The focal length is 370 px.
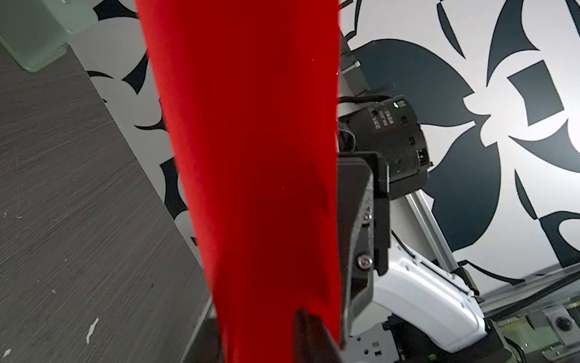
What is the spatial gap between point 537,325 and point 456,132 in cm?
38.8

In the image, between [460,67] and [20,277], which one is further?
[460,67]

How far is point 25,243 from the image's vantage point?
452 mm

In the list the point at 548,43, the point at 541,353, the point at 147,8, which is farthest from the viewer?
the point at 541,353

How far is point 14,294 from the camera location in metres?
0.421

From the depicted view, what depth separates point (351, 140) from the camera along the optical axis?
10.08 inches

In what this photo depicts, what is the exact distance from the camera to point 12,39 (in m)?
0.515

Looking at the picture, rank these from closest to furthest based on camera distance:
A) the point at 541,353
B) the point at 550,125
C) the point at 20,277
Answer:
the point at 20,277 → the point at 550,125 → the point at 541,353

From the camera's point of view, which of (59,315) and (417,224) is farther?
(417,224)

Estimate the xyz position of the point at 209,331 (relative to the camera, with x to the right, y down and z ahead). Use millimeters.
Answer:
(-19, 32, 89)

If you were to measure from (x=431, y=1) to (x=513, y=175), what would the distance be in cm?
34.1

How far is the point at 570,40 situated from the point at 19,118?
0.900 metres

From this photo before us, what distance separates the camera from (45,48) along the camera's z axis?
0.531m

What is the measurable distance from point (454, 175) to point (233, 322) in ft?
2.376

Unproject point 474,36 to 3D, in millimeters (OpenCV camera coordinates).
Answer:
(325, -245, 666)

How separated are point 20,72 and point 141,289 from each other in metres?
0.382

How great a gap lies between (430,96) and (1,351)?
723 millimetres

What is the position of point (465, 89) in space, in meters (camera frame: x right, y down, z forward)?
(0.319, -0.161, 0.697)

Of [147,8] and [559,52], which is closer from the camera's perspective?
[147,8]

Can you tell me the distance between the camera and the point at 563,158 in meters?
0.721

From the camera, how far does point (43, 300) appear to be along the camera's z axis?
0.453 meters

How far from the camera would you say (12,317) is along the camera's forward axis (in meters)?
0.412

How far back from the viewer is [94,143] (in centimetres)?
63.5
